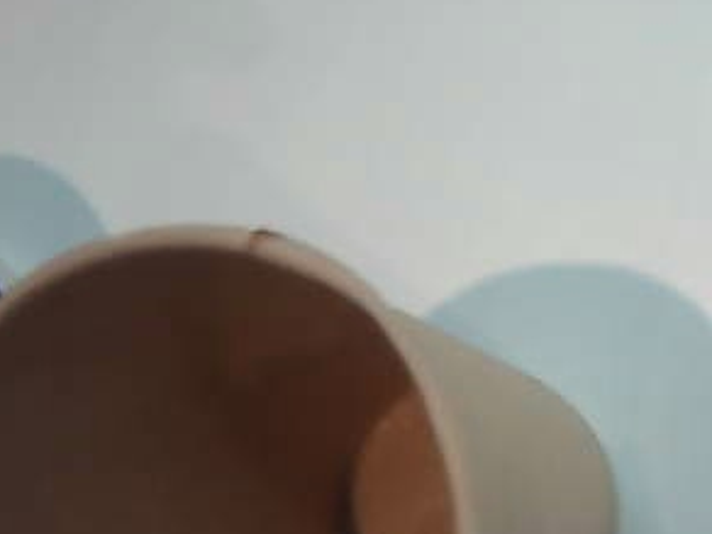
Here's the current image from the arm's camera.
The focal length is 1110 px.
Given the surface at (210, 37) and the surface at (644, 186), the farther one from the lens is the surface at (210, 37).
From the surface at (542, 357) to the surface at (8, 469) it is 9.5 centimetres.
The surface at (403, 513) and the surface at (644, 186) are 7.6 centimetres apart.
